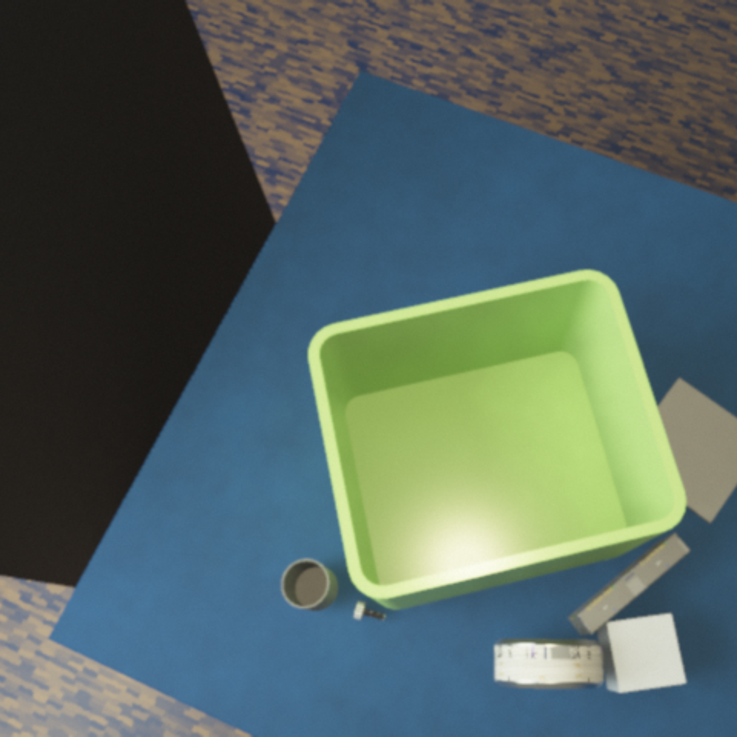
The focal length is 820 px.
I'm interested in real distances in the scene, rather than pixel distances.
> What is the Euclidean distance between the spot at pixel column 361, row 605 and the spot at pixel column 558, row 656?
roughly 17.6 centimeters
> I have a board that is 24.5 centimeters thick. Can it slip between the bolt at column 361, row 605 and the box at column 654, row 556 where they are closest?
no
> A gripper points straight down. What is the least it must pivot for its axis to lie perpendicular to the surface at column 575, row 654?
roughly 22°
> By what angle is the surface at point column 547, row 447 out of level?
roughly 0°
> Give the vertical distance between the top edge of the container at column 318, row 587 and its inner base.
roughly 5.4 centimeters
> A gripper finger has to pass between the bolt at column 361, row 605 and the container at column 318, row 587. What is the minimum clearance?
roughly 2.1 centimeters
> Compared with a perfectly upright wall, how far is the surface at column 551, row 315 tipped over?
roughly 0°
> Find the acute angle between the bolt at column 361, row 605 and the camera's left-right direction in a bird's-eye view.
roughly 18°
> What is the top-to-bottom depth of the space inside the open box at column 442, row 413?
roughly 15.9 centimeters
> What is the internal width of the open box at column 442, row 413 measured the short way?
roughly 18.7 centimeters
